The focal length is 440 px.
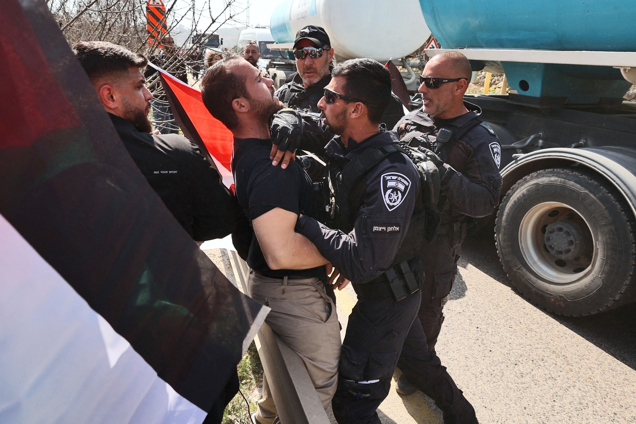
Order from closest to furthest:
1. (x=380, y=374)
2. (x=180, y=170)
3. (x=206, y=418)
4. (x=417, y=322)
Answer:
(x=206, y=418)
(x=180, y=170)
(x=380, y=374)
(x=417, y=322)

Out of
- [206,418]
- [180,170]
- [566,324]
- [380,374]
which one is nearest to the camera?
[206,418]

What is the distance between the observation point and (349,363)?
1925mm

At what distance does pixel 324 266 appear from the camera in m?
1.92

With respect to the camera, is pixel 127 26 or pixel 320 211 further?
pixel 127 26

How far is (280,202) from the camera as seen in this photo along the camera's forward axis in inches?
61.9

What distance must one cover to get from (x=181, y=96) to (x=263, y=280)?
1.64 meters

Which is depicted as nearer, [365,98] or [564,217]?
[365,98]

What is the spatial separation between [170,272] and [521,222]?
334cm

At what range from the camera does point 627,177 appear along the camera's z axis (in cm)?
297

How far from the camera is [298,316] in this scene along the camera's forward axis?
1.82m

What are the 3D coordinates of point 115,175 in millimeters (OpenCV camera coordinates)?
(-406, -74, 883)

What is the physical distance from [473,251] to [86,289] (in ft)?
14.2

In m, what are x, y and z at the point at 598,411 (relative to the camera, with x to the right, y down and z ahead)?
(1.65, 1.17, 2.58)

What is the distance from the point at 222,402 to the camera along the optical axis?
1374 mm

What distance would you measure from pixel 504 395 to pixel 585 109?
9.79 feet

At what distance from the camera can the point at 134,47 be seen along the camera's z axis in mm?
3949

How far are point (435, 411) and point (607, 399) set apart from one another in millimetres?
1057

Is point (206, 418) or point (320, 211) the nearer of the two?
point (206, 418)

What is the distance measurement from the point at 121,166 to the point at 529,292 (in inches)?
139

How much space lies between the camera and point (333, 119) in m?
1.92

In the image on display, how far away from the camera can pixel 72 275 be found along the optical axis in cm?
87

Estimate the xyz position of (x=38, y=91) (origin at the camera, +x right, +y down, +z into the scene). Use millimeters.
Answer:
(-487, -210, 769)
